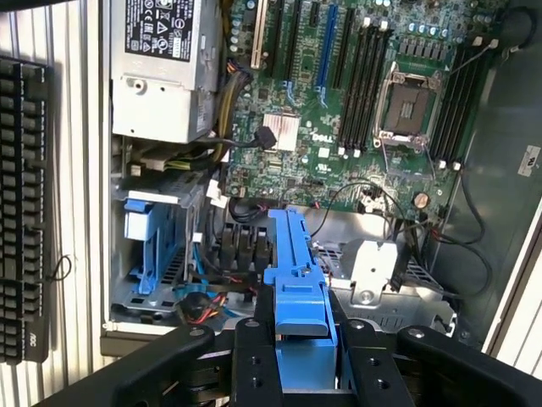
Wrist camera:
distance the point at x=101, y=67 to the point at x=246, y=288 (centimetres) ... 26
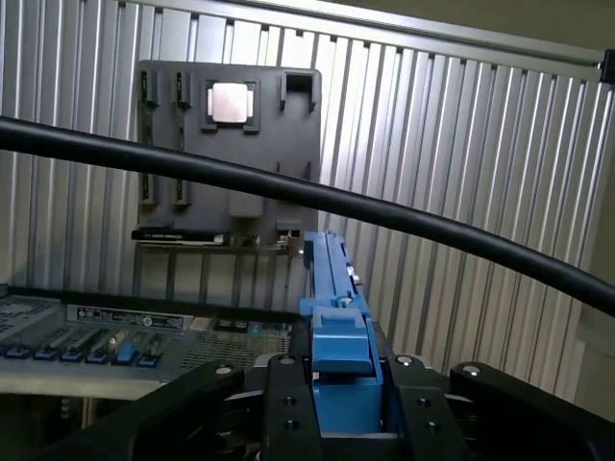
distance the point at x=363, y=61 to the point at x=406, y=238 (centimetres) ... 22
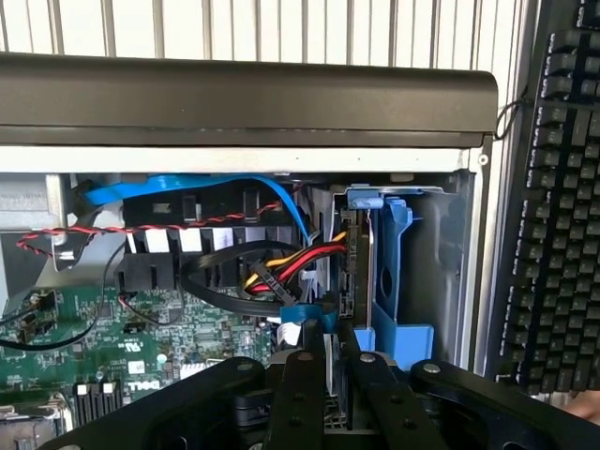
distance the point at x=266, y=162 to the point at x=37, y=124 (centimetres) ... 9
